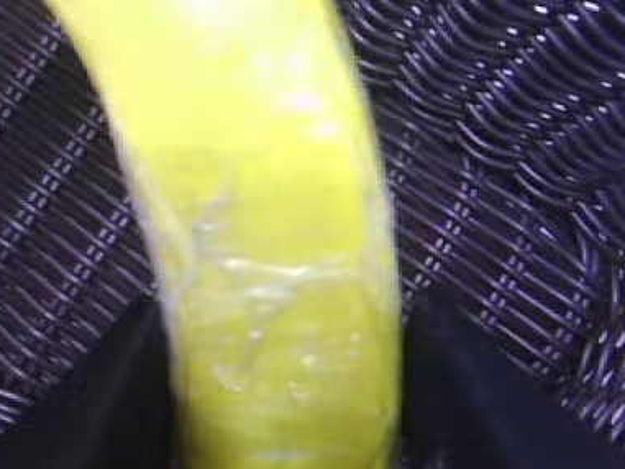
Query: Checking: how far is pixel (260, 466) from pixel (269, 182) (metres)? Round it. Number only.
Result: 0.03
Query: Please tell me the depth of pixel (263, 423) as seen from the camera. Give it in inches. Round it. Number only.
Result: 4
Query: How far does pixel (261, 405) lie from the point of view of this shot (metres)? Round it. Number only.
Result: 0.10
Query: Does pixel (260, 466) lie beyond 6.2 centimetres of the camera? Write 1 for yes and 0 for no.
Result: 1
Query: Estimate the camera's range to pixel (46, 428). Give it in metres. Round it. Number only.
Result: 0.09
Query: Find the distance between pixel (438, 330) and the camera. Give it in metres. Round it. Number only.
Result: 0.10
